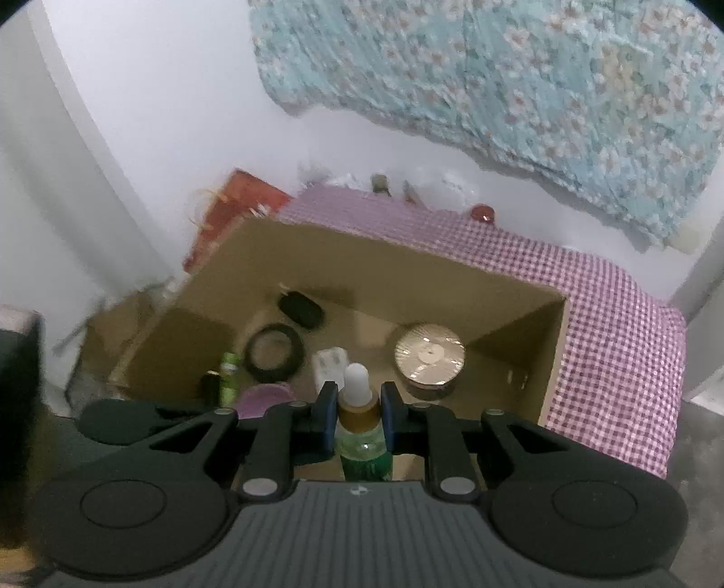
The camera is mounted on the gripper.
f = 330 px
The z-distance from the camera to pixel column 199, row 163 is 79.3 cm.
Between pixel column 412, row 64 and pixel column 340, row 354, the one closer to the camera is pixel column 340, row 354.
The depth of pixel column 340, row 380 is 26.4 cm.
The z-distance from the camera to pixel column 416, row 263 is 25.8 cm.
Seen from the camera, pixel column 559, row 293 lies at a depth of 20.2 cm.
